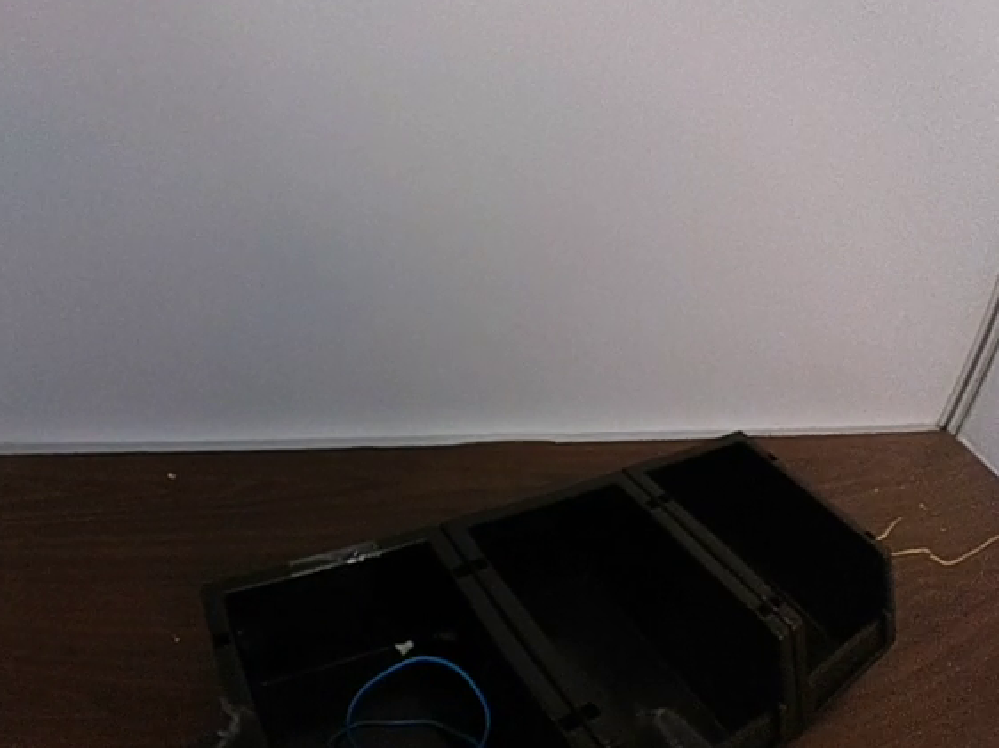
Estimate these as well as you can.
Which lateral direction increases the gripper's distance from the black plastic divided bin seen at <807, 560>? left
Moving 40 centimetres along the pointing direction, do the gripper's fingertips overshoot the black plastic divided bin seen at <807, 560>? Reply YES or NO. YES
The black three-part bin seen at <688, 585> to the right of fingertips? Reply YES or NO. YES
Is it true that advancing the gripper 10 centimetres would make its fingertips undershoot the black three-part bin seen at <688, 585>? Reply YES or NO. YES
